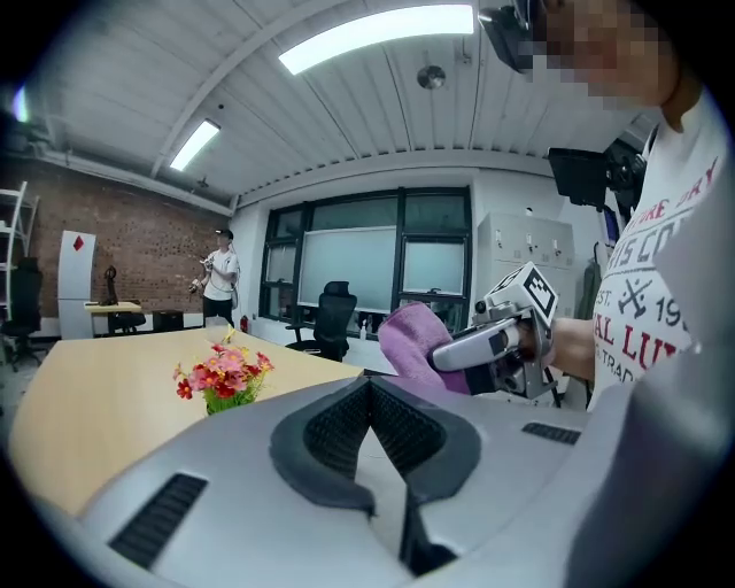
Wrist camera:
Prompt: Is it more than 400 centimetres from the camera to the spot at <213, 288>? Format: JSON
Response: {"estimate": false}

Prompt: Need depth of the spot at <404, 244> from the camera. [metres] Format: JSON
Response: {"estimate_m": 2.428}

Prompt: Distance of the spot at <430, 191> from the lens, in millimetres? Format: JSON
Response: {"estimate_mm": 2290}

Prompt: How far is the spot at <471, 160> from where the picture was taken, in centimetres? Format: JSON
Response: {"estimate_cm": 171.0}

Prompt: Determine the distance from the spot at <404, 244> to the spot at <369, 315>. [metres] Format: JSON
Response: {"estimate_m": 1.177}

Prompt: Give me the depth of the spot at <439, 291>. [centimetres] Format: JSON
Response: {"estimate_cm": 227.7}

